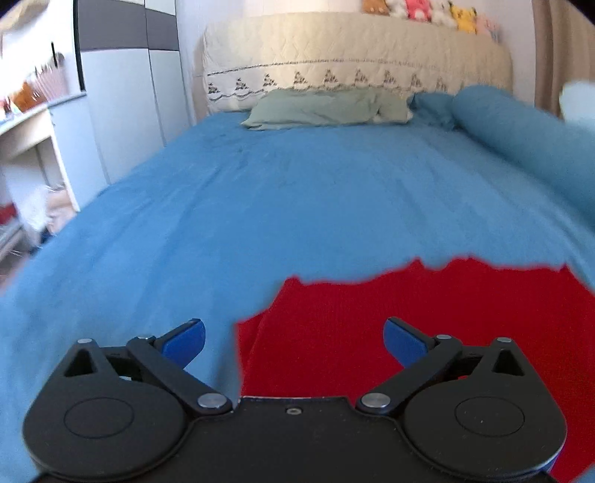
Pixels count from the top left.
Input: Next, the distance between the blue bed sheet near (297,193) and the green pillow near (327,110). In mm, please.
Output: 662
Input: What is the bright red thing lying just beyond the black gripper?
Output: A piece of red cloth
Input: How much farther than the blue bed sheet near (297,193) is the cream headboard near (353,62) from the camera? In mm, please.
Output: 646
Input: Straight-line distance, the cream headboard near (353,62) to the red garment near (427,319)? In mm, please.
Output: 1370
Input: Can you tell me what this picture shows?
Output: A black two-fingered gripper is in front of a bed with a blue sheet, a red cloth, pillows and a cream headboard, with a grey and white cabinet to the left.
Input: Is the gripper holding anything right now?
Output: No, its fingers are open with nothing held between them.
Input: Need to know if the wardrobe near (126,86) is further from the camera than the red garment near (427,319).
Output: yes
